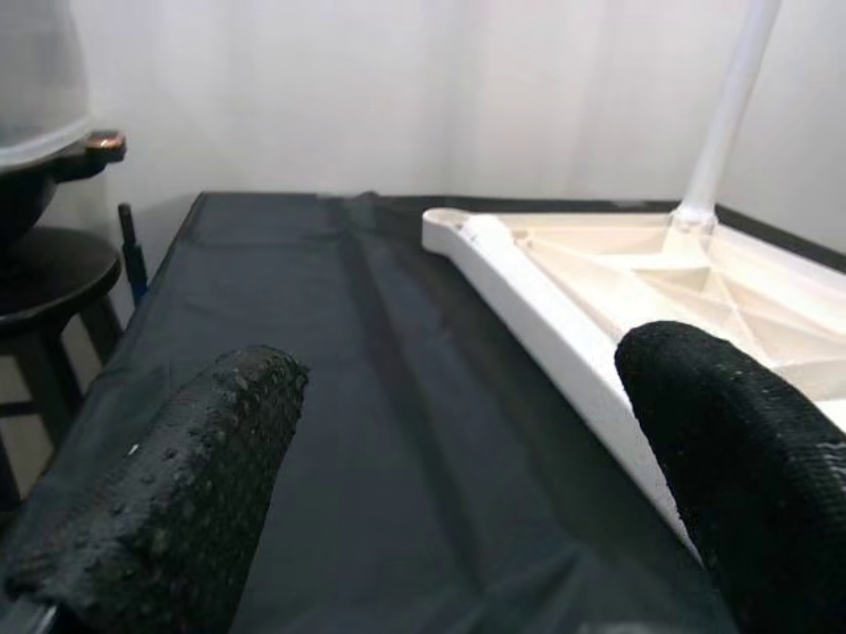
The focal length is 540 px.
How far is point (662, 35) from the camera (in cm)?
76.5
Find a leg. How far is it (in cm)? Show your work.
Pixel: (101, 322)
Edges: (90, 336), (119, 323)
Span in the image = √((119 - 90)² + (336 - 323)²) = 32 px
Real span ≈ 3.7 cm
Distance from the camera = focal length × real span / span in the image = 540 × 3.7 / 32 = 62.4 cm
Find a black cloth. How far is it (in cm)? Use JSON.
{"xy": [447, 498], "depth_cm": 26.3}
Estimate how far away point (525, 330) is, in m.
0.40
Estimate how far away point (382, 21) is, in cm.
67.0
